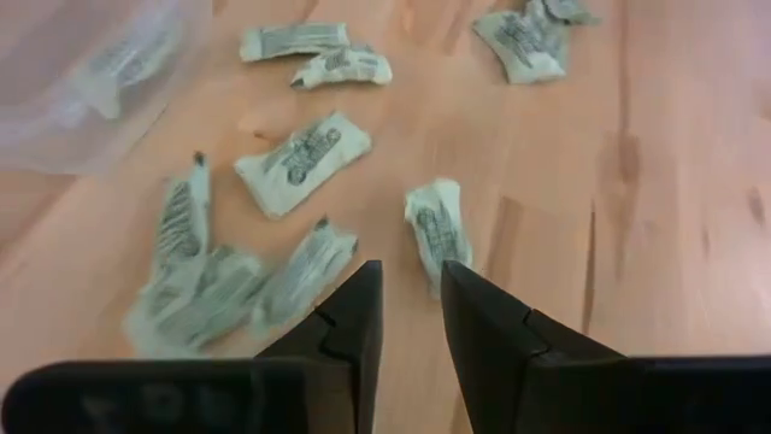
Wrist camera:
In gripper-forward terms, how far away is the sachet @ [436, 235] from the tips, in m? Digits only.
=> 0.054
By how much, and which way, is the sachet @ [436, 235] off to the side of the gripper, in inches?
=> right: 0.5
